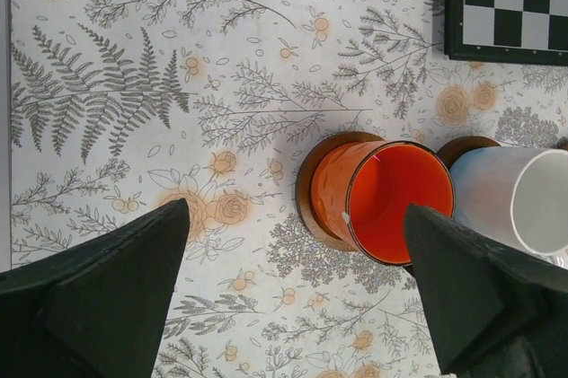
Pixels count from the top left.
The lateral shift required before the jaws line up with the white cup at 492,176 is 0.160 meters to the right.
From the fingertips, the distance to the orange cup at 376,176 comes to 0.214 meters.
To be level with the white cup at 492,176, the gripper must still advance 0.118 meters.
